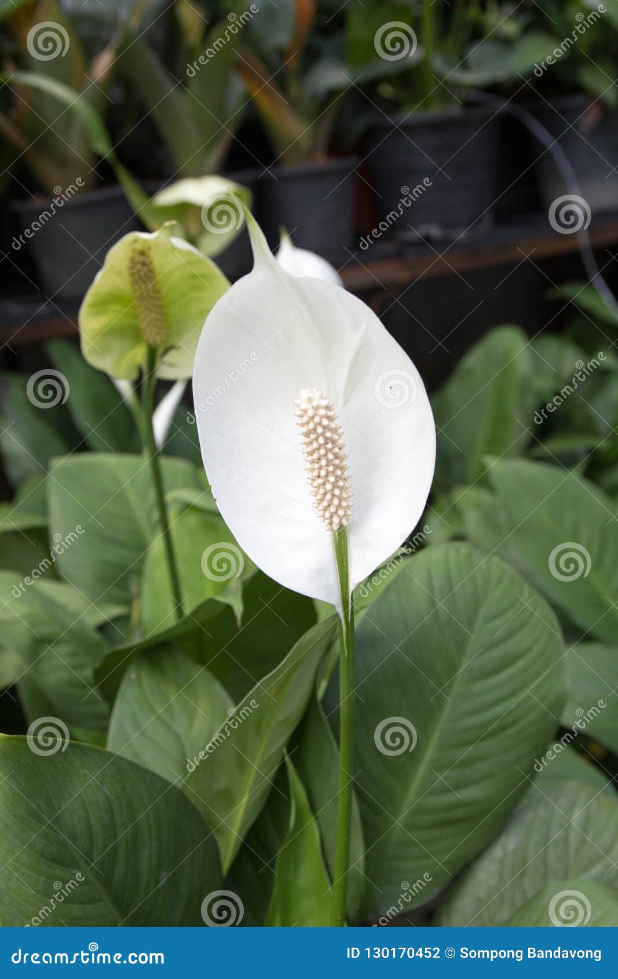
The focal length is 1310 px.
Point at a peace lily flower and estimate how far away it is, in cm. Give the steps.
Location: (331, 435)
Opposite edges: (249, 215), (340, 612)
Apparent span = √((340 − 249)² + (612 − 215)²) = 407 px
True span ≈ 14.4 cm
Depth = focal length × true span ÷ apparent span = 1310 × 14.4 ÷ 407 = 46.3 cm
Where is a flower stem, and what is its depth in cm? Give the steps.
Location: (344, 729)
Opposite edges: (338, 926), (344, 527)
Apparent span = √((344 − 338)² + (926 − 527)²) = 399 px
True span ≈ 14.9 cm
Depth = focal length × true span ÷ apparent span = 1310 × 14.9 ÷ 399 = 48.9 cm
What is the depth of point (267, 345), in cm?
46.5
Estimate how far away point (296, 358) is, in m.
0.468
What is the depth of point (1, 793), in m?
0.519
